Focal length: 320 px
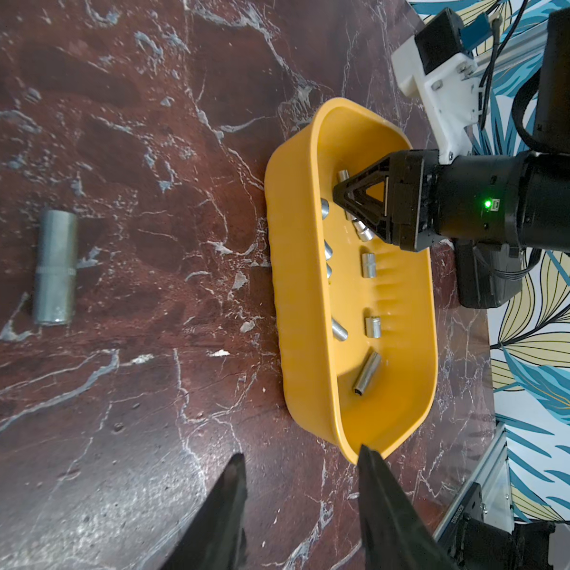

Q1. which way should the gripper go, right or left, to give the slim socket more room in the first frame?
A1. left

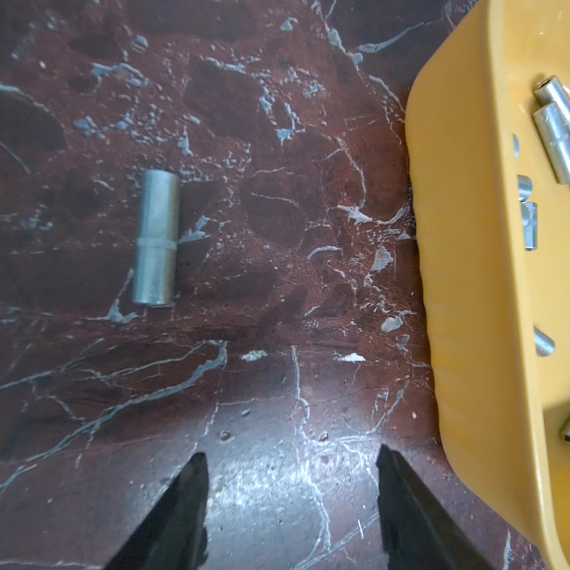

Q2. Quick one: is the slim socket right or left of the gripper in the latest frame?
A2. right

